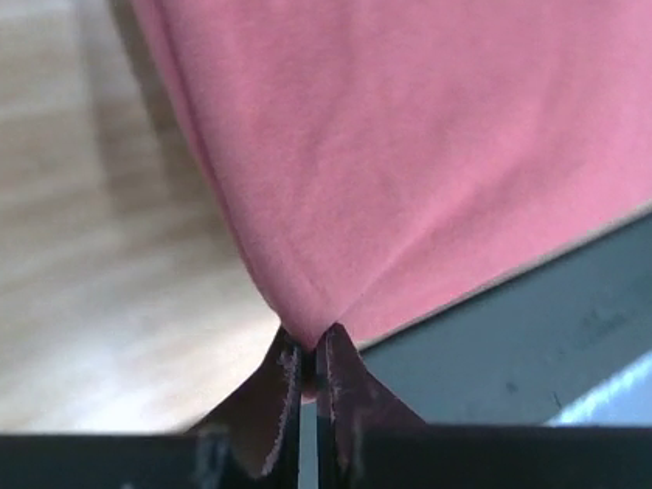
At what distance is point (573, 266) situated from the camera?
0.858 ft

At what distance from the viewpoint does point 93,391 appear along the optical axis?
15.3 centimetres

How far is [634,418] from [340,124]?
1.146 ft

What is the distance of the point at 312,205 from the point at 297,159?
0.040 feet

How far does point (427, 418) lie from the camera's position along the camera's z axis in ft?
0.808

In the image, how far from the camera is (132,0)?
0.116 meters

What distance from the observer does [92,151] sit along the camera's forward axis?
12.7 centimetres

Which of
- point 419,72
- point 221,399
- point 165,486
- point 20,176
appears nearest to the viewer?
point 165,486

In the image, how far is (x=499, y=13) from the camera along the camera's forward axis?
0.520 feet

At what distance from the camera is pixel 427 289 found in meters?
0.180

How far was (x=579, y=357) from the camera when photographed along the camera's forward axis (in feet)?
0.994

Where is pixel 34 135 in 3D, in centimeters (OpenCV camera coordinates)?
(-5.7, -2.1, 11.9)

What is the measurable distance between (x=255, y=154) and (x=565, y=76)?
0.101m

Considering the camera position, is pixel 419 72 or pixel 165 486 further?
pixel 419 72

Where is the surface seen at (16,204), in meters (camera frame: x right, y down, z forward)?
(-0.062, -0.008, 0.123)

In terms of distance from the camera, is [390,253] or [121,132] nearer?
[121,132]

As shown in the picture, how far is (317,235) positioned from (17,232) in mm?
66

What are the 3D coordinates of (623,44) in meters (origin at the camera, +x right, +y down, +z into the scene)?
(0.091, -0.061, 0.185)

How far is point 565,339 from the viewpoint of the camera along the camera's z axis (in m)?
0.286

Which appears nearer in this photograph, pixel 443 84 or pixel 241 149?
pixel 241 149

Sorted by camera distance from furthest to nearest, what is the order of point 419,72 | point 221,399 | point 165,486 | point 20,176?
1. point 221,399
2. point 419,72
3. point 20,176
4. point 165,486

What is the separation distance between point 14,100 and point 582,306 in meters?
0.251

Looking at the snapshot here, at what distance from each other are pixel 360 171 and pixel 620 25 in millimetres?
97
